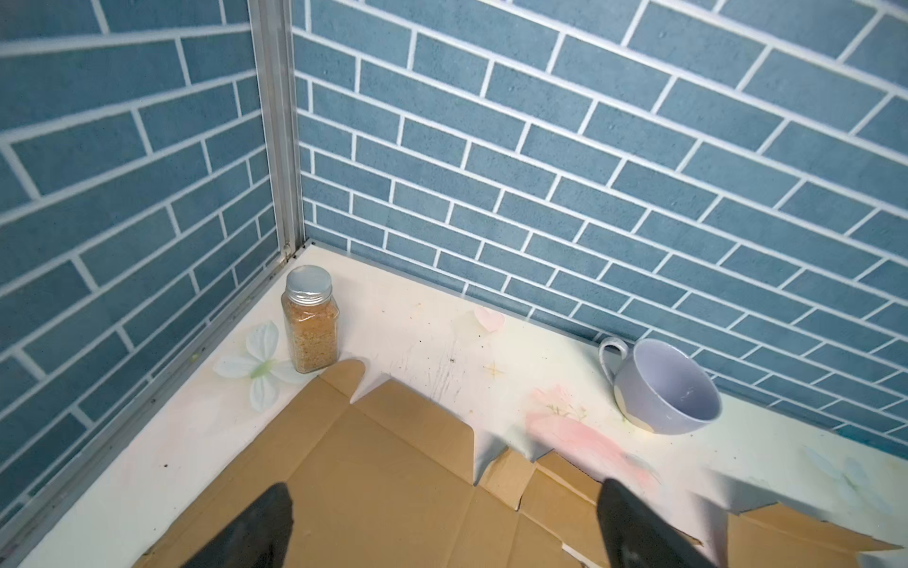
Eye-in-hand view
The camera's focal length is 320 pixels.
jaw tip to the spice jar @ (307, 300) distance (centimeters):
26
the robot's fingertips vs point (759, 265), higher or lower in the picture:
lower
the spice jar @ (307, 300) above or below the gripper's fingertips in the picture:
above
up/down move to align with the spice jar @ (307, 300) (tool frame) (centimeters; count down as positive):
5
